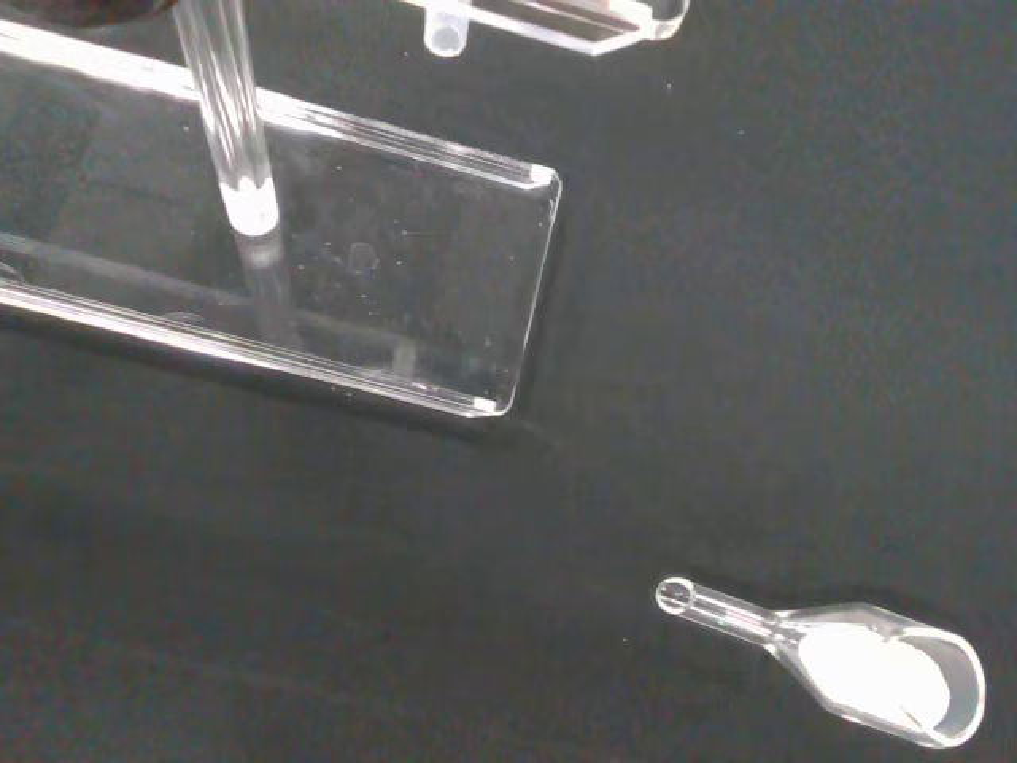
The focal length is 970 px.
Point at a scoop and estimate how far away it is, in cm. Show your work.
Location: (901, 676)
Edges: (656, 591), (983, 705)
Span in pixels = sqrt((983 - 656)**2 + (705 - 591)**2) = 346 px
Real span ~ 10.6 cm
Distance from the camera = focal length * real span / span in pixels = 970 * 10.6 / 346 = 29.7 cm
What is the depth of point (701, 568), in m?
0.32
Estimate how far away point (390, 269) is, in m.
0.34
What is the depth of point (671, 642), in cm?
31.2
